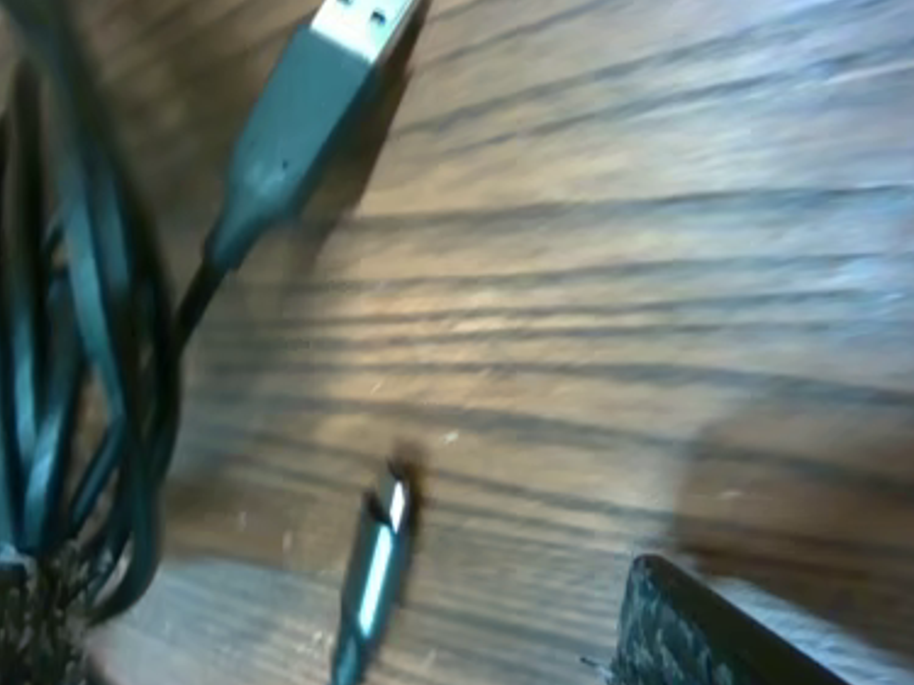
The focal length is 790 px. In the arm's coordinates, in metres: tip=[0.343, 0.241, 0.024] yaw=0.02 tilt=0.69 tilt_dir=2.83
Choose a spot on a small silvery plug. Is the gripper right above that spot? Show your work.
Small silvery plug: at (374, 552)
Where the gripper would land: (493, 493)
Gap right in the image ≈ -0.021 m
Gap up in the image ≈ -0.018 m
Image right, in the arm's axes = (cos(yaw), sin(yaw)) = (cos(0.02), sin(0.02)) = (1.000, 0.020)
Image up, in the arm's axes = (-sin(yaw), cos(yaw)) = (-0.020, 1.000)
Move = gap right * image right + gap up * image up = -0.021 * (1.000, 0.020) + (-0.018) * (-0.020, 1.000) = (-0.021, -0.018) m
New position = tip + move = (0.343, 0.241) + (-0.021, -0.018) = (0.322, 0.223) m
Distance to move = sqrt((-0.021)^2 + (-0.018)^2) = 0.028 m
Lined up (within 0.02 m)? 0.028 >= 0.02, so no
